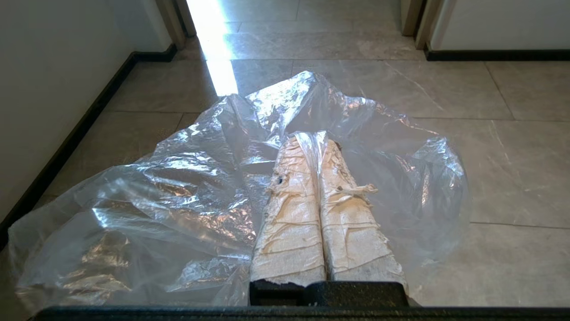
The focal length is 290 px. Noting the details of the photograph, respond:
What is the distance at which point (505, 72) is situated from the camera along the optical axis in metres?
1.18

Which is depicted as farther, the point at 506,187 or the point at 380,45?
the point at 380,45

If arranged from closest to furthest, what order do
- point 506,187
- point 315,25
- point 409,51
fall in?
point 506,187 → point 409,51 → point 315,25

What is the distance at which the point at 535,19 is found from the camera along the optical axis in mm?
1101

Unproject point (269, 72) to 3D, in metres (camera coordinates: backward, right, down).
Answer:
(-1.289, -0.073, -0.399)

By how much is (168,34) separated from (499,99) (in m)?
1.46

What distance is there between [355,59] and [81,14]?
3.690 feet

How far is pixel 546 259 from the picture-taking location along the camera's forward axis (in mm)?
713

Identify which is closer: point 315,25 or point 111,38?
point 111,38

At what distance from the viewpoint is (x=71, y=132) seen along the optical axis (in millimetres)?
1075

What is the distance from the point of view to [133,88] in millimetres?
1286

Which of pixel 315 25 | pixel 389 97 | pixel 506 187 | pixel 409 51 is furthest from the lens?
pixel 315 25

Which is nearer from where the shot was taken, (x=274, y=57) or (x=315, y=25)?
(x=274, y=57)

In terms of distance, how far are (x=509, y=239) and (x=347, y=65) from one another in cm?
88.6

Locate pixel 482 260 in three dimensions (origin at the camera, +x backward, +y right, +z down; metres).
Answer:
(-0.721, 0.500, 0.251)

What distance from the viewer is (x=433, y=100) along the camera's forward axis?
110.3 cm

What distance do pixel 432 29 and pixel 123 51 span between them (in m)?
1.38

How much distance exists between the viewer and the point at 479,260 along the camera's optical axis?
0.72 meters

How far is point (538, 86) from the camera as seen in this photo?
43.95 inches

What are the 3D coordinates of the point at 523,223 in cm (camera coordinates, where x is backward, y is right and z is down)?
(-77.5, 65.0, 16.9)

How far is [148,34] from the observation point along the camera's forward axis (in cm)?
131.6

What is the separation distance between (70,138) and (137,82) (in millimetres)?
395

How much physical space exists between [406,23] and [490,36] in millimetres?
357
